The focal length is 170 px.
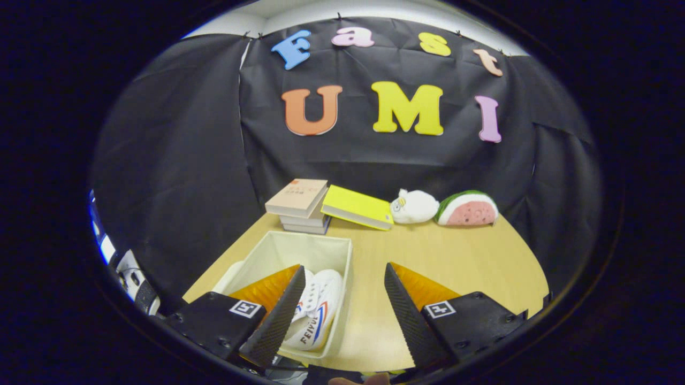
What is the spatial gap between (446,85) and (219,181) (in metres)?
1.127

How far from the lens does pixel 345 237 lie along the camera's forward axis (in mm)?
464

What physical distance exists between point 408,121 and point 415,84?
185mm

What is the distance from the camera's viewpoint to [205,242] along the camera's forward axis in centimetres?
59.2

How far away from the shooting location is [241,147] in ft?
2.522

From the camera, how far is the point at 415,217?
1.576 feet

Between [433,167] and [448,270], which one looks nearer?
[448,270]

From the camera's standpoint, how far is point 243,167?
80.0 centimetres

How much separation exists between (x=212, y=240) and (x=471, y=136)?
128.3 cm

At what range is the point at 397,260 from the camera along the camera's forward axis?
35.6 centimetres

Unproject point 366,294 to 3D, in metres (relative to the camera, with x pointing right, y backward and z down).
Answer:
(0.035, -0.269, 0.209)

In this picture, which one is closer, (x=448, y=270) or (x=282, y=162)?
(x=448, y=270)

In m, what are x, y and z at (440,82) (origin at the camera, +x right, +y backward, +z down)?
(0.360, -0.442, -0.509)

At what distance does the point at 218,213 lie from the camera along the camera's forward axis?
0.674 m

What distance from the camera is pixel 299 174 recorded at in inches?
28.54

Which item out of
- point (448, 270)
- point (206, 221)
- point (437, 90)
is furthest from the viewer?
point (206, 221)

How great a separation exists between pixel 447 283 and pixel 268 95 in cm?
101.4

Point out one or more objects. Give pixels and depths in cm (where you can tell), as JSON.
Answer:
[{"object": "white storage box", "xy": [299, 247]}, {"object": "watermelon-slice plush", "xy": [467, 208]}, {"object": "white plush toy", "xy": [414, 207], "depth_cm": 47.6}, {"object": "yellow book", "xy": [357, 207]}]
